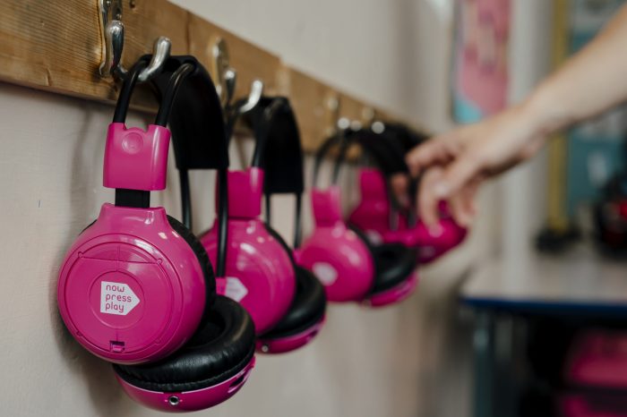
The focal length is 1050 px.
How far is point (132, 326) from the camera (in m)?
0.567
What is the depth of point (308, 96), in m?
0.970
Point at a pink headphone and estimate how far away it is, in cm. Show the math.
Location: (157, 260)
Edge pixels: (149, 56), (162, 408)
Size in pixels = √((162 − 149)² + (408 − 56)²) = 352 px
Physical size ≈ 19.3 cm
Depth = focal length × physical size / size in pixels = 1050 × 19.3 / 352 = 57.6 cm
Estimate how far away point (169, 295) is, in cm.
56.4
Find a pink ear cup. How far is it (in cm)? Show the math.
Location: (253, 255)
Edge pixels: (235, 171), (269, 328)
Size in pixels = √((269 − 235)² + (328 − 171)²) = 161 px
Physical size ≈ 10.4 cm
Depth = focal length × physical size / size in pixels = 1050 × 10.4 / 161 = 67.8 cm
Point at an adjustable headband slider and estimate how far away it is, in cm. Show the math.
Location: (136, 157)
Edge pixels: (110, 187), (162, 126)
Size in pixels = √((162 − 110)² + (187 − 126)²) = 80 px
Physical size ≈ 4.4 cm
Depth = focal length × physical size / size in pixels = 1050 × 4.4 / 80 = 57.8 cm
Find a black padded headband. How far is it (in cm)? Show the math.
Location: (197, 136)
Edge pixels: (181, 57), (222, 276)
Size in pixels = √((222 − 181)² + (276 − 57)²) = 223 px
Physical size ≈ 14.2 cm
Depth = focal length × physical size / size in pixels = 1050 × 14.2 / 223 = 66.9 cm
